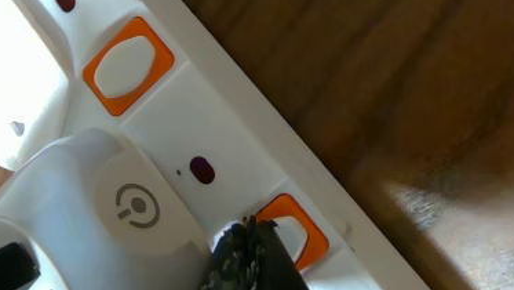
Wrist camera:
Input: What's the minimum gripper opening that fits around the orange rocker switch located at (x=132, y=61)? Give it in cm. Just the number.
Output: 1.5
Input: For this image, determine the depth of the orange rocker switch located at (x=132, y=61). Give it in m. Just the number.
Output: 0.108
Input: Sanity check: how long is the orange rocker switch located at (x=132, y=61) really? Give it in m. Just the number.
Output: 0.021
